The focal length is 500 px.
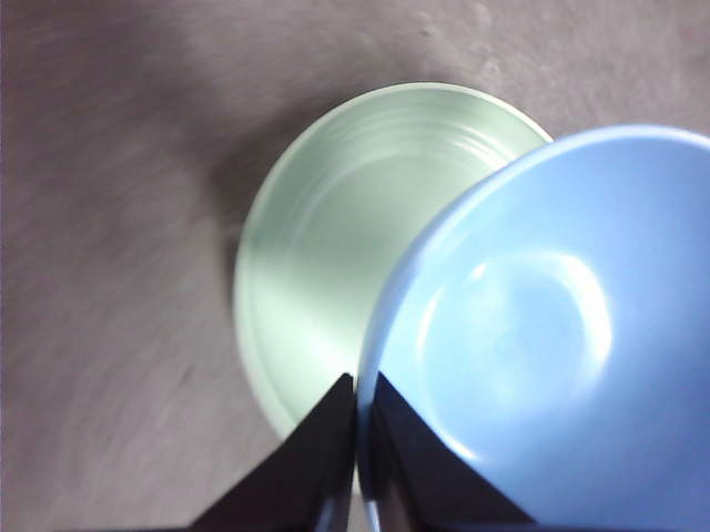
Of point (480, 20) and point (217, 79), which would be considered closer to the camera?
point (217, 79)

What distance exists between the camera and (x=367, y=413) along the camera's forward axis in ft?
0.351

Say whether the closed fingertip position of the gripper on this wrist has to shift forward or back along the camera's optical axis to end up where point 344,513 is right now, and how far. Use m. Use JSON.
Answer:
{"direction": "back", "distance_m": 0.019}

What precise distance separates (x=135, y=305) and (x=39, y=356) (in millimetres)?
43

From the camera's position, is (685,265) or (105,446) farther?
(105,446)

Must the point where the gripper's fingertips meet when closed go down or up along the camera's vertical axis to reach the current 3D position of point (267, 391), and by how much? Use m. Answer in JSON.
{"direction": "down", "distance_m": 0.026}

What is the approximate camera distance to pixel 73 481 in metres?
0.220

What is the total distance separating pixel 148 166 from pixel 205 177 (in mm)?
25

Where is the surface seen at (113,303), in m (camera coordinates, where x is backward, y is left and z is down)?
(-0.225, 0.111, 0.016)

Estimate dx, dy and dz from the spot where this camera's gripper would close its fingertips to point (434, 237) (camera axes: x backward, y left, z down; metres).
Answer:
(-0.007, -0.017, -0.037)

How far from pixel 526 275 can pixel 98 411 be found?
0.190 metres

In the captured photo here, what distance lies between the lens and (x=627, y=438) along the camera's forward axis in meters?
0.176

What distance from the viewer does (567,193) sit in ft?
0.505

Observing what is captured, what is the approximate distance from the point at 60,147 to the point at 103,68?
0.041 m

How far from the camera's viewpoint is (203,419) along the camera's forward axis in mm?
236

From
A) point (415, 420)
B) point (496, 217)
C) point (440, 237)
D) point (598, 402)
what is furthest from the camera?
point (598, 402)

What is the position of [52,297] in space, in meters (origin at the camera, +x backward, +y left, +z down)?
(-0.218, 0.134, 0.013)

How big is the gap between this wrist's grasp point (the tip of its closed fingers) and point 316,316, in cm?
12.7

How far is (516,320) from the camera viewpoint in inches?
7.22

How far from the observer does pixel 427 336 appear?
0.582ft

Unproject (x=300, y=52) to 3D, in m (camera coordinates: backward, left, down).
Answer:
(-0.253, 0.032, -0.107)

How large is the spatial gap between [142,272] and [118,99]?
0.079 metres

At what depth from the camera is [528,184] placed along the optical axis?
14.8 cm

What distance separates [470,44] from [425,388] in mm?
202

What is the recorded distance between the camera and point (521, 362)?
184 mm

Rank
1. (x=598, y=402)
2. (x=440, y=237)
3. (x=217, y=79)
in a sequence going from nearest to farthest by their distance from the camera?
(x=440, y=237) → (x=598, y=402) → (x=217, y=79)

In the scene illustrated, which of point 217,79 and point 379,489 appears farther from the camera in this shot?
point 217,79
